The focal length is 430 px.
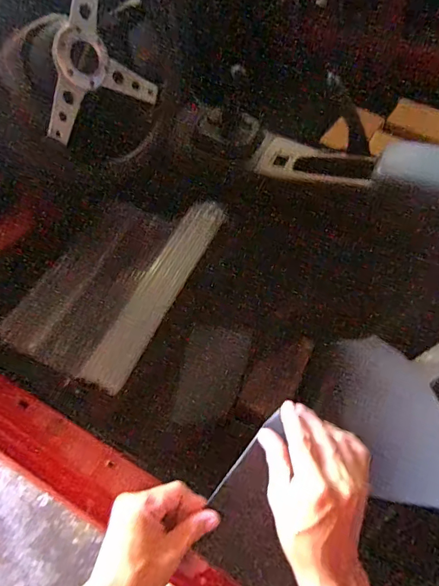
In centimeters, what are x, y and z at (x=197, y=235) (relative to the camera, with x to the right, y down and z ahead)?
(-5.4, -14.2, 103.3)

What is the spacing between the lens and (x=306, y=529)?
1.133 ft

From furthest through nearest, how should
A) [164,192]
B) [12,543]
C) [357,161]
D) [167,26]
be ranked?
1. [12,543]
2. [164,192]
3. [357,161]
4. [167,26]

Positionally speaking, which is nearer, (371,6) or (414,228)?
(414,228)

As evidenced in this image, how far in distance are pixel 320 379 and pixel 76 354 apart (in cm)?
57.7

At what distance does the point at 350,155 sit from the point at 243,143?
0.258 meters

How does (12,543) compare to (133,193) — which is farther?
(12,543)

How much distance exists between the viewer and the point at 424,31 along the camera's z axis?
4.363ft

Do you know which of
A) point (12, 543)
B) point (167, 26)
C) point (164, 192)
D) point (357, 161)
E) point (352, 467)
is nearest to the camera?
point (352, 467)

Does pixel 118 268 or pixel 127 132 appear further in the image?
pixel 118 268

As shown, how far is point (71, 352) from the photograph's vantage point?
104.8 cm

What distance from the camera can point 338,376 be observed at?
0.853 meters

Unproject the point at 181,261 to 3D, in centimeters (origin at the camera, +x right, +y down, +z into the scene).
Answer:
(-9.0, -7.7, 101.6)

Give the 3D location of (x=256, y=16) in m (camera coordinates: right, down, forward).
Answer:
(0.097, -0.729, 1.072)

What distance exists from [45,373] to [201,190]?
1.881 ft

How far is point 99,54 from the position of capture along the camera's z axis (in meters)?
0.597

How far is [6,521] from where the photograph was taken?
52.60 inches

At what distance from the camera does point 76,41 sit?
1.865 feet

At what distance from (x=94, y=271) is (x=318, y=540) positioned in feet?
2.660

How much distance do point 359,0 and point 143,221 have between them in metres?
1.041

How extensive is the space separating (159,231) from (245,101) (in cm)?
38.5

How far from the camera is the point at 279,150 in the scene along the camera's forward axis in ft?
3.320

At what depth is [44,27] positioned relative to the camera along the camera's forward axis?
0.592 m
